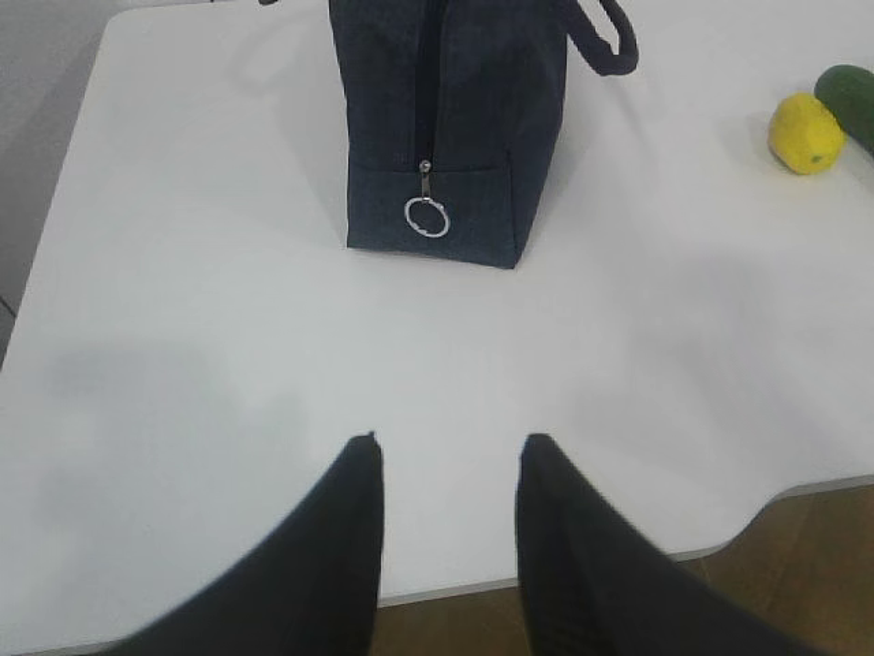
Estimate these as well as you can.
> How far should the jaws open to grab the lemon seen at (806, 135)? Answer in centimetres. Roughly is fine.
6 cm
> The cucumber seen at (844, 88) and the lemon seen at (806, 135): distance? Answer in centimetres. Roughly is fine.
7 cm
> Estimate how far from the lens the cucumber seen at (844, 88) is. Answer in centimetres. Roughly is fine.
52 cm
